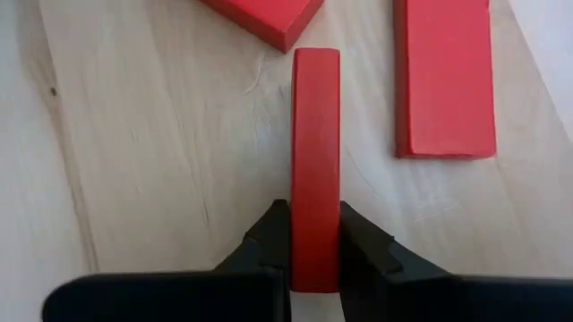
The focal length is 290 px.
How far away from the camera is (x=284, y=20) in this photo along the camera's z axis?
0.092m

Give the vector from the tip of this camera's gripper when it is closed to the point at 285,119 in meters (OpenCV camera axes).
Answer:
(-0.012, -0.035, 0.001)

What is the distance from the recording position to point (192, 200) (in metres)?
0.109

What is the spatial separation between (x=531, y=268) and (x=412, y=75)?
8.1 cm

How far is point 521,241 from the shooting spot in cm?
10.3

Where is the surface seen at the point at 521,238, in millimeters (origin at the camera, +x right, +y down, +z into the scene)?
(84, 27, 103)

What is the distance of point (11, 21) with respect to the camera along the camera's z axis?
4.58 inches

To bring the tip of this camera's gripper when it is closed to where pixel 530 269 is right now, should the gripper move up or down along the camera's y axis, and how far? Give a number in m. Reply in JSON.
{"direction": "down", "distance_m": 0.020}

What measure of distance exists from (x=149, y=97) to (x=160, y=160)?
25 millimetres

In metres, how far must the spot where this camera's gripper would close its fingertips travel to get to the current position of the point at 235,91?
0.055

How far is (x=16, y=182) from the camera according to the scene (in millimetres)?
113

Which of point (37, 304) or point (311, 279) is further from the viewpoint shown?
point (37, 304)

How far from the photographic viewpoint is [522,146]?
104 mm

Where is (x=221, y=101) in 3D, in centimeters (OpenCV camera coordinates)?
(-2.5, -2.4, 11.1)

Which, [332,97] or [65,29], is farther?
[65,29]

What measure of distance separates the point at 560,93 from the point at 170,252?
0.155 meters

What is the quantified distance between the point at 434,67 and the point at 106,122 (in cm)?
12.1

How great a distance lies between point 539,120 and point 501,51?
29mm

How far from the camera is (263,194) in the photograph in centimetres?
10.8

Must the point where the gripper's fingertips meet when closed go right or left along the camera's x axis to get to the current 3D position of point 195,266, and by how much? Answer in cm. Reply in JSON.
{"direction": "left", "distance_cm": 4.5}

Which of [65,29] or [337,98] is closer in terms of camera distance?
[337,98]

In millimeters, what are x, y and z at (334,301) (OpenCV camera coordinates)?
(16, 49, 102)

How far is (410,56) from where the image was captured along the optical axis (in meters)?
0.092

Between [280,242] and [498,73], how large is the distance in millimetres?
102

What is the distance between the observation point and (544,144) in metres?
0.104
